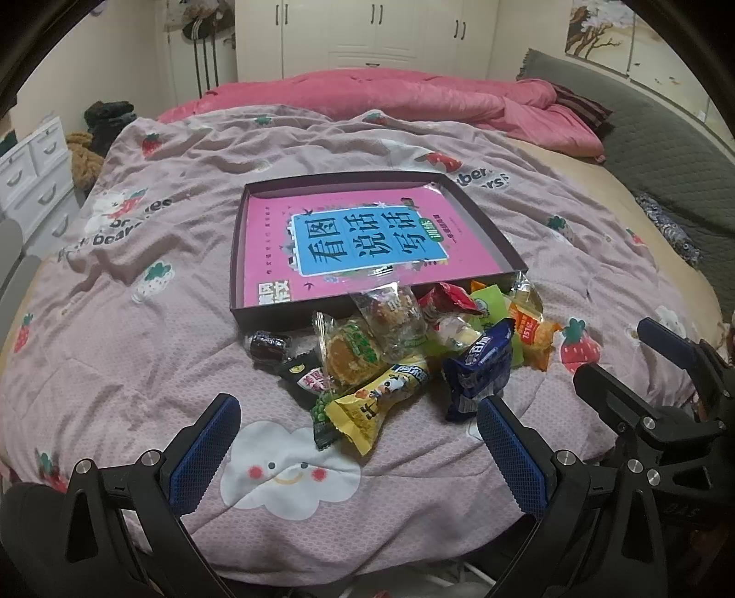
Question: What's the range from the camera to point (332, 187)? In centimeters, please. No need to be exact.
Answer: 38 cm

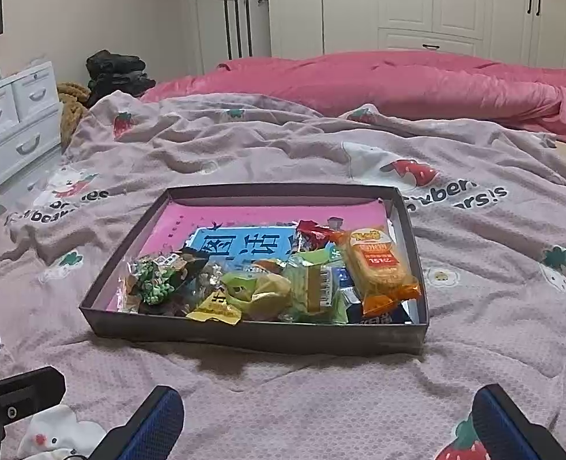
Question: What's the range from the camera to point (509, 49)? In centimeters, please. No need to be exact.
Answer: 206 cm

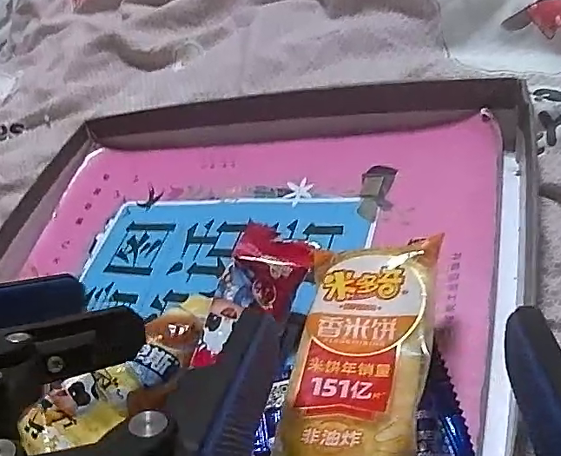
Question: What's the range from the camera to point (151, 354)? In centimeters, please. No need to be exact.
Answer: 20 cm

